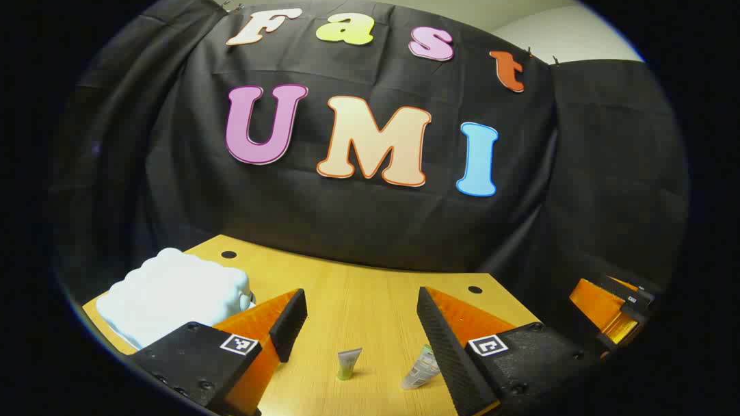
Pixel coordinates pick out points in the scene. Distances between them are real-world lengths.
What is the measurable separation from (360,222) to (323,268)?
8.13 inches

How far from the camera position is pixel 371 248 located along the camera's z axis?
2.326 feet

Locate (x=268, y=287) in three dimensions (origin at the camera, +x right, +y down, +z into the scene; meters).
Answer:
(-0.263, 0.238, 0.496)

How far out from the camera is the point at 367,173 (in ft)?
2.158

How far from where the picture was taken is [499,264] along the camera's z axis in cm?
72.2

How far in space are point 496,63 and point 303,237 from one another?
111.4 cm

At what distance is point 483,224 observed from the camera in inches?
28.04

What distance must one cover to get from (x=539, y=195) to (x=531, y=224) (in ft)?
0.439

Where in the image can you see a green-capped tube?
(349,363)

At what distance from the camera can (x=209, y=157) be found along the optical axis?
0.624m

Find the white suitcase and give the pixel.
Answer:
[175, 293]

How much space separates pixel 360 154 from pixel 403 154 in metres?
0.135

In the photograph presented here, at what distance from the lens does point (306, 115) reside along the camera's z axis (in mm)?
615

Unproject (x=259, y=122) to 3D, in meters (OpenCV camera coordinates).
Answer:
(-0.364, -0.318, 0.604)

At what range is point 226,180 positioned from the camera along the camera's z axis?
0.651 m

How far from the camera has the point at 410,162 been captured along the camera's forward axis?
663mm

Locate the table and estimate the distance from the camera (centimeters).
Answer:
[365,291], 56.6 centimeters
